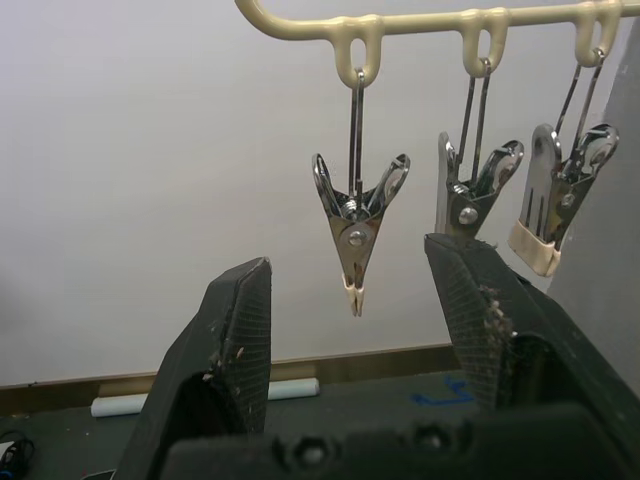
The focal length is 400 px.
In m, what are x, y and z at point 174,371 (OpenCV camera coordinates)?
(-0.024, 0.021, 0.064)

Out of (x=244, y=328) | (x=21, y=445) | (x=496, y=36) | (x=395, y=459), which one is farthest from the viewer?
(x=21, y=445)

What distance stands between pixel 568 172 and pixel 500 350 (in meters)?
0.19

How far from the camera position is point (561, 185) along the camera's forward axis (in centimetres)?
21.2

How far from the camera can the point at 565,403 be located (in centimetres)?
6.3

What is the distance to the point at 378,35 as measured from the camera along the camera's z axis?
0.511 ft

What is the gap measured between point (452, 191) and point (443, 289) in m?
0.14

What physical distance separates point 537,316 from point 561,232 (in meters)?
0.19

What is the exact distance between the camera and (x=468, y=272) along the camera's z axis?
0.249 ft

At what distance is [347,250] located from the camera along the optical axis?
0.21 meters

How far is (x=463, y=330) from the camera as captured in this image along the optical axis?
0.08 metres

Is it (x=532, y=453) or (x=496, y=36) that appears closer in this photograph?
(x=532, y=453)

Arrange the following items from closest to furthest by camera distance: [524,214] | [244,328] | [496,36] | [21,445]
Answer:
[244,328], [496,36], [524,214], [21,445]

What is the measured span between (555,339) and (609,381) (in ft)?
0.03

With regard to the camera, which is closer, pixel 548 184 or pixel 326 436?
pixel 326 436

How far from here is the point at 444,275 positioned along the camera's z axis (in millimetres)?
93

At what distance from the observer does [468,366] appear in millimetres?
78

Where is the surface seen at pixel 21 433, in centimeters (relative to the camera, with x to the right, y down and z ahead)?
(-71.7, 44.9, 91.6)

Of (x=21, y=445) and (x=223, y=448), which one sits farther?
(x=21, y=445)

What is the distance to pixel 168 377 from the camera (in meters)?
0.06

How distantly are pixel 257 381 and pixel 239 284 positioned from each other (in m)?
0.02

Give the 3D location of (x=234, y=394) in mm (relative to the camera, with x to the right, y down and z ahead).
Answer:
(-15, 26, 67)
